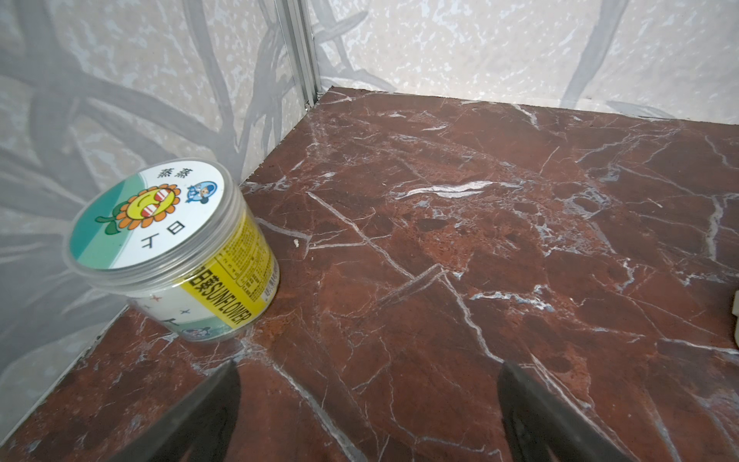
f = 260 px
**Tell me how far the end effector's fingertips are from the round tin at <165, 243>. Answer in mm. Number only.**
110

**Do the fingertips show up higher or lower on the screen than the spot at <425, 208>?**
lower

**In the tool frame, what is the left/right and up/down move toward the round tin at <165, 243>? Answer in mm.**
left 97 and up 27

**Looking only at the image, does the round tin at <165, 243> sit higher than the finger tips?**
yes

